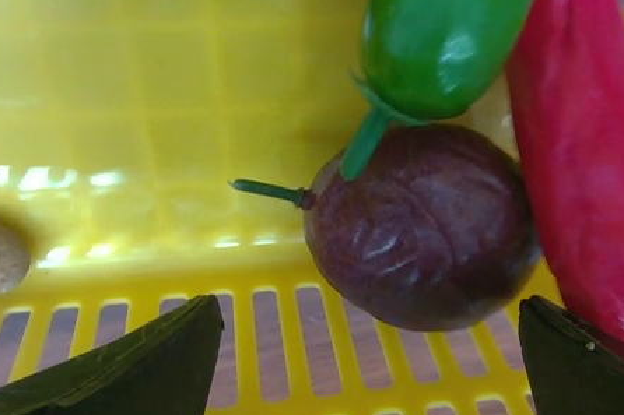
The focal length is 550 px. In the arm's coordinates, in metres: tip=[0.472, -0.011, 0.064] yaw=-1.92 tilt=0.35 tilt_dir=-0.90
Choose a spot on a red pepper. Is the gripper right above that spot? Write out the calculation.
Red pepper: pixel (610, 231)
Where the gripper would land: (366, 306)
Gap right in the image ≈ 0.048 m
Gap up in the image ≈ 0.035 m
Image right, in the arm's axes = (cos(yaw), sin(yaw)) = (cos(-1.92), sin(-1.92)) = (-0.342, -0.940)
Image up, in the arm's axes = (-sin(yaw), cos(yaw)) = (0.940, -0.342)
Move = gap right × image right + gap up × image up = 0.048 × (-0.342, -0.940) + 0.035 × (0.940, -0.342) = (0.016, -0.057) m
Goal = tip + move = (0.472, -0.011) + (0.016, -0.057) = (0.488, -0.068) m
Distance to move = √(0.016² + (-0.057)²) = 0.059 m
Lined up (within 0.02 m)? 0.059 ≥ 0.02, so no
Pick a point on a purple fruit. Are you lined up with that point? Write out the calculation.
Purple fruit: pixel (424, 239)
Where the gripper would land: (366, 306)
Gap right in the image ≈ 0.013 m
Gap up in the image ≈ 0.022 m
Image right, in the arm's axes = (cos(yaw), sin(yaw)) = (cos(-1.92), sin(-1.92)) = (-0.342, -0.940)
Image up, in the arm's axes = (-sin(yaw), cos(yaw)) = (0.940, -0.342)
Move = gap right × image right + gap up × image up = 0.013 × (-0.342, -0.940) + 0.022 × (0.940, -0.342) = (0.016, -0.020) m
Goal = tip + move = (0.472, -0.011) + (0.016, -0.020) = (0.488, -0.031) m
Distance to move = √(0.016² + (-0.020)²) = 0.026 m
Lined up (within 0.02 m)? 0.026 ≥ 0.02, so no
